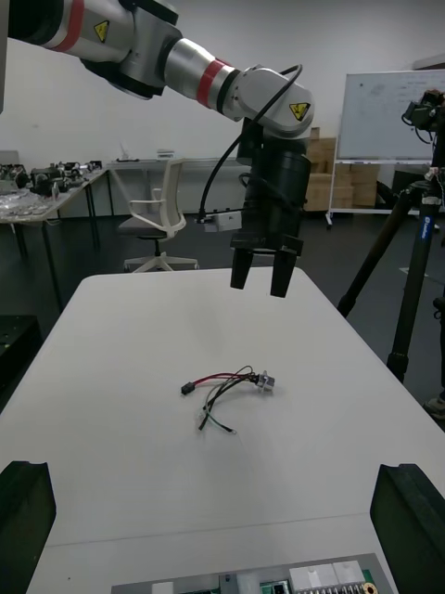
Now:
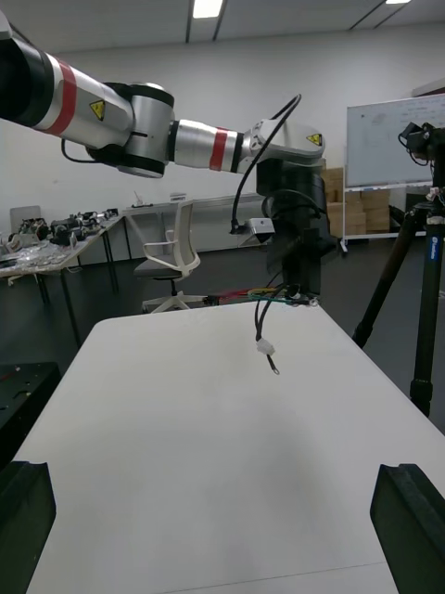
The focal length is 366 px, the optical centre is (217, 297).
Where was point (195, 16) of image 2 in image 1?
out of view
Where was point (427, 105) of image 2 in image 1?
[427, 80]
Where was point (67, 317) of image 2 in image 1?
[46, 271]
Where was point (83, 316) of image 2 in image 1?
[63, 271]
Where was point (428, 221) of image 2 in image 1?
[423, 200]
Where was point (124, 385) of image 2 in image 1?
[115, 342]
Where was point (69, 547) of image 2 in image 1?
[67, 492]
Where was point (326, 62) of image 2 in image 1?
[330, 22]
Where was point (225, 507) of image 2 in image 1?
[217, 461]
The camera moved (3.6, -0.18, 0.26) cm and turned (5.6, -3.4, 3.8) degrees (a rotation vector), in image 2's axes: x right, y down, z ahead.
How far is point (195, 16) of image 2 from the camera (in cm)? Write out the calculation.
In image 1: out of view, so can't triangulate
Depth by eye ≈ 386.1 cm
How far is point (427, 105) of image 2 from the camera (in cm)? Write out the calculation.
In image 1: (427, 80)
Lens distortion: small
Without the rotation = (427, 80) rotated by (-5.6, 3.4, -3.8) degrees = (431, 106)
Disparity in x = 431 − 427 = 4 px, too small to triangulate
Depth by eye ≈ 414.1 cm
